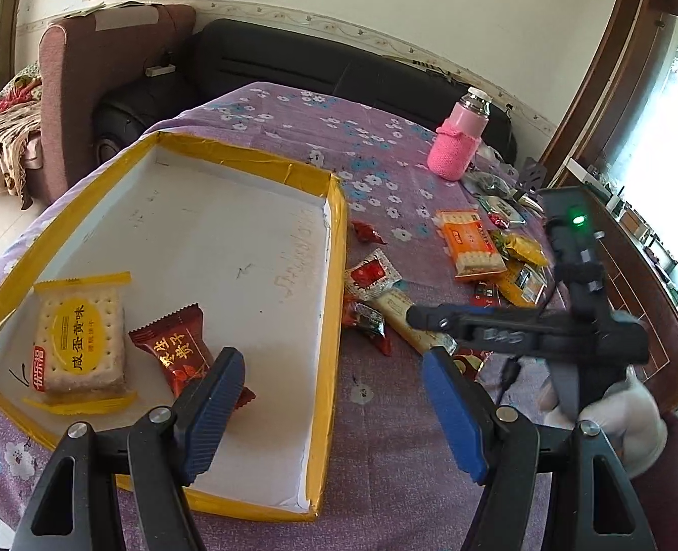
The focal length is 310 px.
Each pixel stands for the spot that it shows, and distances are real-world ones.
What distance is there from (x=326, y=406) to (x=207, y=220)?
7.98 inches

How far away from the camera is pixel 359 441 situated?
7.26 inches

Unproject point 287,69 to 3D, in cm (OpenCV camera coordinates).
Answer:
(-24.8, -101.1, 127.4)

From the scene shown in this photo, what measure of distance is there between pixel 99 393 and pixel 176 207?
194mm

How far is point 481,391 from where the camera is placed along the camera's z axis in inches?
3.29

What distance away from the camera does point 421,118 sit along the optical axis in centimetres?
141.1

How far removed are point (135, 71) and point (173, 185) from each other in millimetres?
1340

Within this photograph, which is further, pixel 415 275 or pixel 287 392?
pixel 415 275

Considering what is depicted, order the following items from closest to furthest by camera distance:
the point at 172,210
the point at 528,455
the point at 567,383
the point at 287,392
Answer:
the point at 528,455, the point at 567,383, the point at 287,392, the point at 172,210

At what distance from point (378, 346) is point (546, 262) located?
11.51 inches

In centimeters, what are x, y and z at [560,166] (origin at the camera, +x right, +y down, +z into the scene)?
(125.7, -60.8, 136.2)

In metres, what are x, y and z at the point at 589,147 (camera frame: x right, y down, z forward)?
(1.272, -0.635, 1.095)

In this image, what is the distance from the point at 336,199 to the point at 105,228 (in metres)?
0.225

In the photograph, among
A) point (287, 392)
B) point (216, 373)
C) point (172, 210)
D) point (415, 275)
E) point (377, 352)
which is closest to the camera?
point (216, 373)

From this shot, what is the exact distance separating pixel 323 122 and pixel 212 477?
1.938ft

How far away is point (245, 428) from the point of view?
165 mm

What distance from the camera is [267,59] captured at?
1.243 metres

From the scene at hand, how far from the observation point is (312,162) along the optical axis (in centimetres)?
40.1

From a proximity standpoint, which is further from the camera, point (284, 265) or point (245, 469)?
point (284, 265)

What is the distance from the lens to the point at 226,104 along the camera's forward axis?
18.88 inches

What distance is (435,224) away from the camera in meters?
0.410

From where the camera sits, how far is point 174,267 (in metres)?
0.225

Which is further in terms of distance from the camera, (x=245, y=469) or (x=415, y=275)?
(x=415, y=275)
